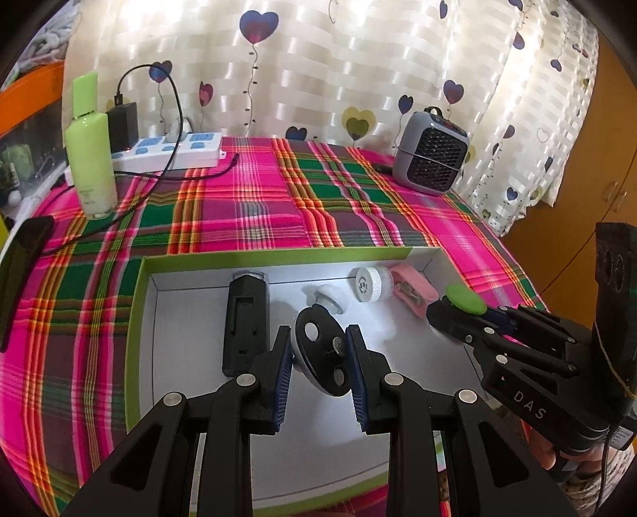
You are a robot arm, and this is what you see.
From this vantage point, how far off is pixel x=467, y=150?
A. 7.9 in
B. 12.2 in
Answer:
B
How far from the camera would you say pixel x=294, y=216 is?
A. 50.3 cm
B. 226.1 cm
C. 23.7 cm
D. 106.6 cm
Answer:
C
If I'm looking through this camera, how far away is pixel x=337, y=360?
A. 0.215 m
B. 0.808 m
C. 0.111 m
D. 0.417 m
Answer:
C
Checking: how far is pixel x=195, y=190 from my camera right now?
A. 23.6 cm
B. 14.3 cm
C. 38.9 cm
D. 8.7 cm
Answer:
A
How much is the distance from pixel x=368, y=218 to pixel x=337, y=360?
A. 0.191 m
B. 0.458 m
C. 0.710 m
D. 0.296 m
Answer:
A
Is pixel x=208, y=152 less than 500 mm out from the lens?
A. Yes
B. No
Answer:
A
